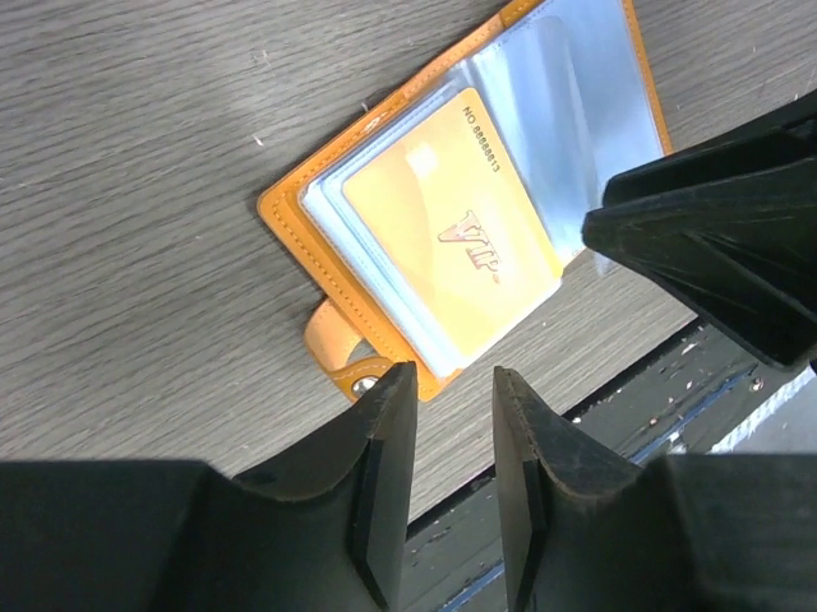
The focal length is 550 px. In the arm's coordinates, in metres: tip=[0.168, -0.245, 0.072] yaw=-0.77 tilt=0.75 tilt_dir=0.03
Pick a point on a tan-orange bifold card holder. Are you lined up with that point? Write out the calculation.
Tan-orange bifold card holder: pixel (427, 216)
Spot straight below the gripper: (368, 315)
Gap right in the picture ≈ 0.021 m
Gap up in the picture ≈ 0.033 m
Picture right, in the arm's axes = (cos(yaw), sin(yaw)) = (cos(-0.77), sin(-0.77)) = (0.718, -0.696)
Picture up, in the arm's axes = (-sin(yaw), cos(yaw)) = (0.696, 0.718)
Move = gap right × picture right + gap up × picture up = 0.021 × (0.718, -0.696) + 0.033 × (0.696, 0.718) = (0.038, 0.009) m
Target = tip + move = (0.168, -0.245) + (0.038, 0.009) = (0.206, -0.236) m
Length of the move = √(0.038² + 0.009²) = 0.039 m
Lined up (within 0.02 m)? 0.039 ≥ 0.02, so no
